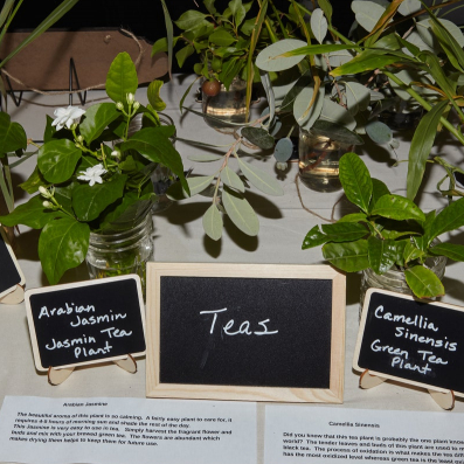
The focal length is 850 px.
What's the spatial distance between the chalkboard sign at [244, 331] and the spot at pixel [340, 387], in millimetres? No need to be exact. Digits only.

96

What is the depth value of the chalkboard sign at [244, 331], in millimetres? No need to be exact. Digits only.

748

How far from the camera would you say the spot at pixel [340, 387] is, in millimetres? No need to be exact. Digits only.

738

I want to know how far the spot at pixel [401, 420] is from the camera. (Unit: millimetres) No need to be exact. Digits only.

731

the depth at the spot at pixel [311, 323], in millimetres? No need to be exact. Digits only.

738

